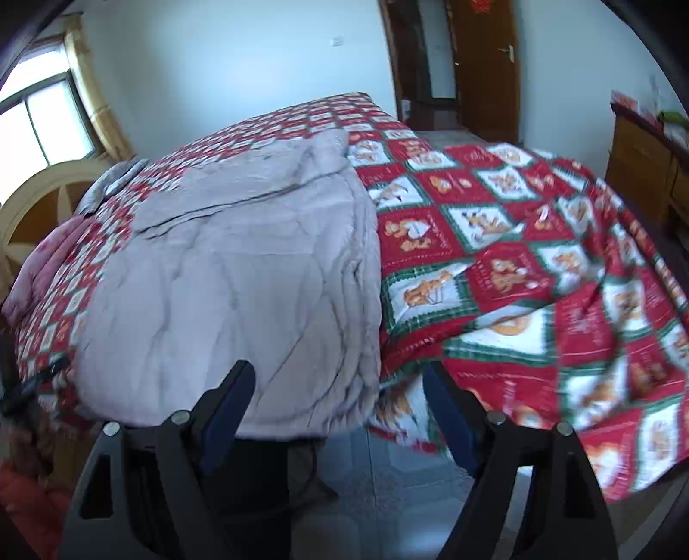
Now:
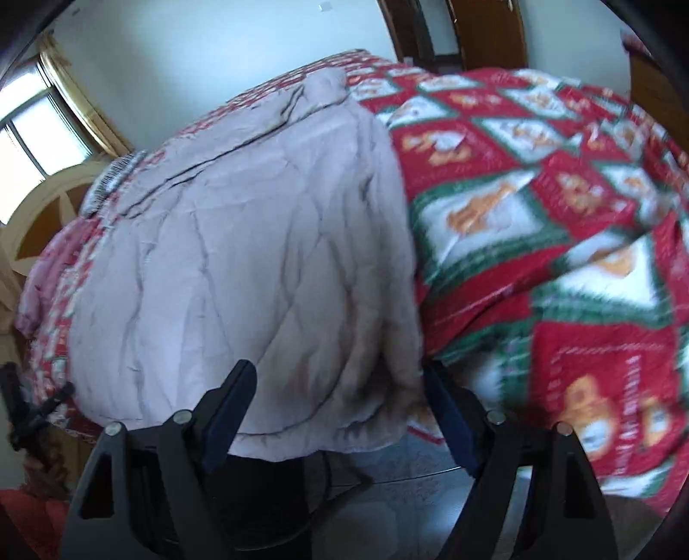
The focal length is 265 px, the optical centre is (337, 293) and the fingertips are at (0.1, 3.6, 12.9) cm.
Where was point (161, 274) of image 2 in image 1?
[190, 300]
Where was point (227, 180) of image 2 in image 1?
[247, 229]
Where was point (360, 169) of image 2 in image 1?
[354, 252]
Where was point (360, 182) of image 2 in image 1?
[353, 265]
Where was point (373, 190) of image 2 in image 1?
[361, 271]
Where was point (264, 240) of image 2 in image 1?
[282, 289]
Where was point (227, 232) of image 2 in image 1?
[251, 277]
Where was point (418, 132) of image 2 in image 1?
[398, 218]
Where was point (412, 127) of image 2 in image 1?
[394, 213]
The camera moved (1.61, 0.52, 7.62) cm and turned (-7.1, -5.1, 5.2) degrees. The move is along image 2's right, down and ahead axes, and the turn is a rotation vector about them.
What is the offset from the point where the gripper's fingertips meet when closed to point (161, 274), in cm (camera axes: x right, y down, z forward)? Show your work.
Same point in image 1: (190, 300)
Lens distortion: too large to triangulate
Depth ≈ 18.7 cm
Right of the camera ≈ -14.8 cm
Down from the camera ≈ -1.6 cm
Offset = (right, down, depth) − fingertips = (-14.8, -1.6, 18.7) − (0.1, 3.6, 12.9) = (-14.9, -5.2, 5.8) cm
If I closed now, would that point be between the fingertips? no
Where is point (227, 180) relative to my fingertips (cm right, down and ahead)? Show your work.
Same point in image 1: (247, 229)
Lens distortion: too large to triangulate
Depth ≈ 22.8 cm
Right of the camera ≈ -10.8 cm
Down from the camera ≈ -11.1 cm
Offset = (right, down, depth) − fingertips = (-10.8, -11.1, 22.8) − (0.1, 3.6, 12.9) = (-10.9, -14.7, 9.9) cm
If I closed now, would that point be between the fingertips? no
